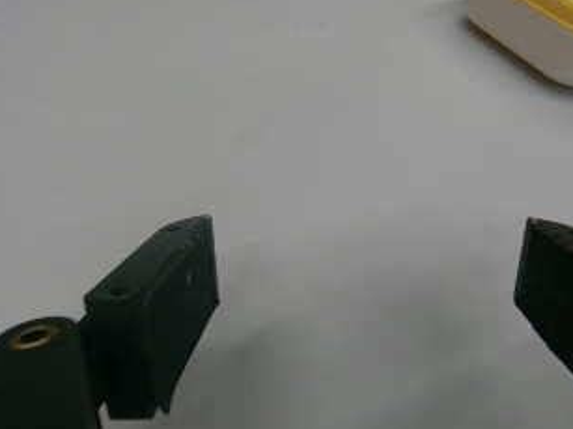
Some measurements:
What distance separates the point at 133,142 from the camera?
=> 0.200 m.
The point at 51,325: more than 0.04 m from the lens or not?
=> Yes.
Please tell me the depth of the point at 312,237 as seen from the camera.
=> 0.167 m.
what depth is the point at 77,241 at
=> 0.160 m.
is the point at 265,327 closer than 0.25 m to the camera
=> Yes.
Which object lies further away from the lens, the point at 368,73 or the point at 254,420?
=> The point at 368,73.
